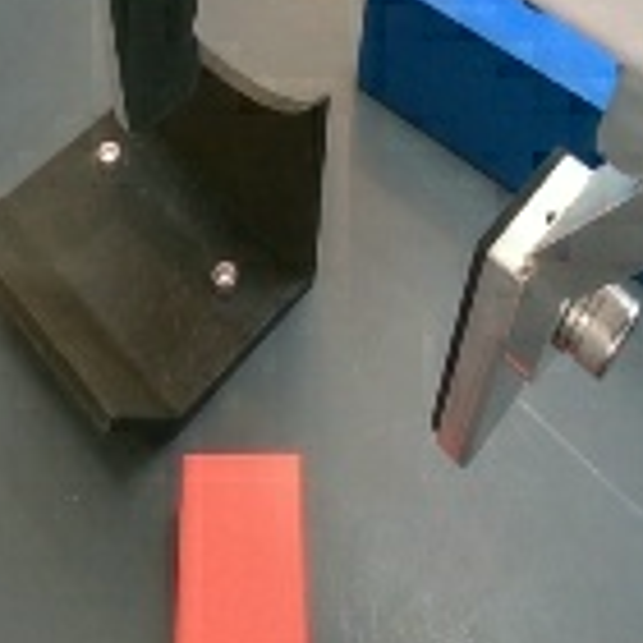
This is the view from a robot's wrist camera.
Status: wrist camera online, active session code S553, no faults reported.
[request] Is the distance from the camera to point (126, 39) greater than the distance to the point at (126, 268)? Reply YES or NO.
[reply] NO.
[request] which is deeper point (429, 117) or point (608, 498)
[reply] Point (429, 117).
[request] Does point (470, 250) fall at a range of less than 0.54 metres from the camera? Reply YES or NO.
[reply] YES.
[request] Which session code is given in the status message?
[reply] The active session code is S553.
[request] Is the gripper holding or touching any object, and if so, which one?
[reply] The gripper does not appear to be holding anything.
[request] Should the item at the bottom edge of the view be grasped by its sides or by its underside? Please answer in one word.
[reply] Sides
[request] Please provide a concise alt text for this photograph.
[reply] A close view from a robot shows a black bracket, a metal jaw and red and blue blocks on a grey surface.
